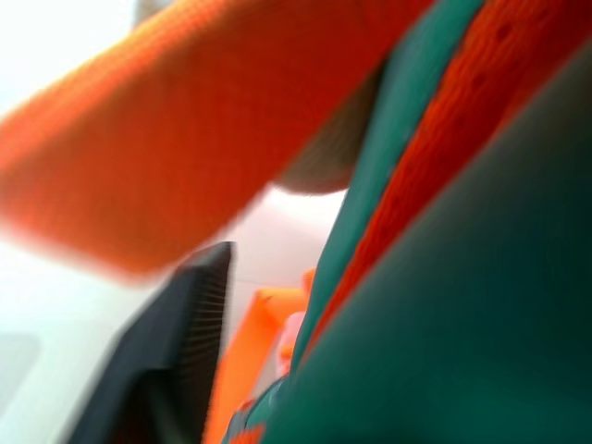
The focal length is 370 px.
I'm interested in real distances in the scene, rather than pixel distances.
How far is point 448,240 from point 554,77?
0.030 meters

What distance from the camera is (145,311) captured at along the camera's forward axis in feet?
0.252

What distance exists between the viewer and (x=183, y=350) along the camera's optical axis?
0.217 ft

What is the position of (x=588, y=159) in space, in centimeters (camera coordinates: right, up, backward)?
(4.1, 0.9, -5.0)

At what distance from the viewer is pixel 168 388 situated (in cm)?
6.2

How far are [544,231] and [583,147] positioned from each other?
0.042 ft

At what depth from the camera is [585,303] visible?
5.1 cm

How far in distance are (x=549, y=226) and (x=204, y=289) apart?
62 mm

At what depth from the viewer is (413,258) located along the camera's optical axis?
6.2cm

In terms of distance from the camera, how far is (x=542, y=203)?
0.053m

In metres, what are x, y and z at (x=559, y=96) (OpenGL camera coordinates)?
(0.039, 0.018, -0.053)

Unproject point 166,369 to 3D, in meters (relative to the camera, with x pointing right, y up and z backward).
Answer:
(-0.021, -0.025, -0.062)

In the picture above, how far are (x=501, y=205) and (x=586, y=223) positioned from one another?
0.035 ft

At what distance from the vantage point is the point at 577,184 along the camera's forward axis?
51mm

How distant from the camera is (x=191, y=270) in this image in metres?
0.078

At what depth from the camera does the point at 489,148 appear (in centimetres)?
5.8
